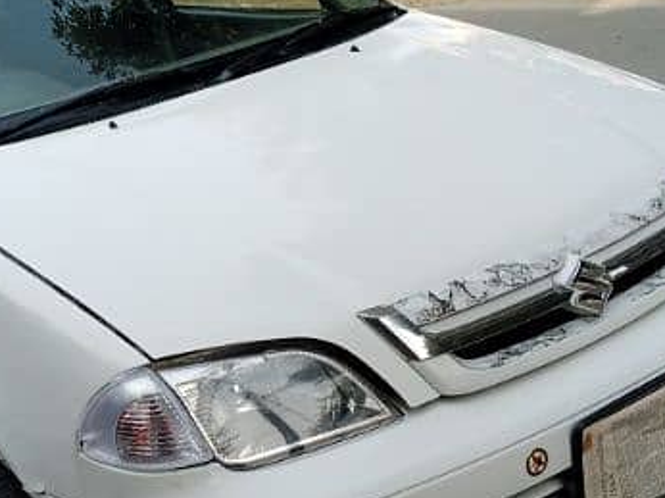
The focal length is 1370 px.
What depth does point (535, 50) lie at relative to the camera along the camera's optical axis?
12.0 ft

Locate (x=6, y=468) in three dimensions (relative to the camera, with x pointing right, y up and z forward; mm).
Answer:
(-642, -431, 2650)

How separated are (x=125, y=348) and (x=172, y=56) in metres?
1.39

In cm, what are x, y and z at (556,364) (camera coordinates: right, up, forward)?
(42, -22, 258)

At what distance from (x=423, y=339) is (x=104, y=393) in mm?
573

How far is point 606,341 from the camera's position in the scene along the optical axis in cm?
266

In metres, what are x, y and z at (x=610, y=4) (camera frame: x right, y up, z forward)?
(2.00, 1.76, 10.11)

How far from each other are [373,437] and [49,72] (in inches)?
59.4

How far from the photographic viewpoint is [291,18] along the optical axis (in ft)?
12.9

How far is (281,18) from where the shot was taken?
3.94m

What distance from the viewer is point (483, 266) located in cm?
257

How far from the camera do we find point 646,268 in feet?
9.13

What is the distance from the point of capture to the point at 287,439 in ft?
7.79

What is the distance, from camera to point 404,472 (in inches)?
92.9

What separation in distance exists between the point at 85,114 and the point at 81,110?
1.1 inches

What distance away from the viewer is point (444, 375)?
2.46m

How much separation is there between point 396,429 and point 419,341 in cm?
16
